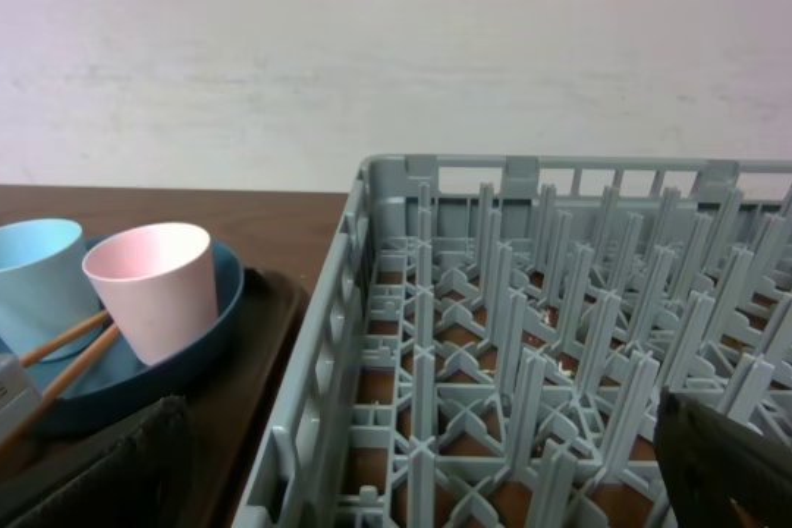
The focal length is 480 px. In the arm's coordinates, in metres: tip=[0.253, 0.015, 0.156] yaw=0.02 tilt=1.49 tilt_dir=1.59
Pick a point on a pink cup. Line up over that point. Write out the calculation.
Pink cup: pixel (148, 251)
Spot straight below the gripper: below the image
Offset right in the image ≈ -0.190 m
Offset up in the image ≈ 0.225 m
Image right, in the arm's axes = (cos(yaw), sin(yaw)) = (cos(0.02), sin(0.02)) = (1.000, 0.020)
Image up, in the arm's axes = (-sin(yaw), cos(yaw)) = (-0.020, 1.000)
Move = offset right × image right + offset up × image up = -0.190 × (1.000, 0.020) + 0.225 × (-0.020, 1.000) = (-0.195, 0.221) m
Goal = tip + move = (0.253, 0.015) + (-0.195, 0.221) = (0.058, 0.236) m
Length of the move = √((-0.195)² + 0.221²) = 0.295 m
Lined up before the move (within 0.02 m)? 0.295 ≥ 0.02, so no
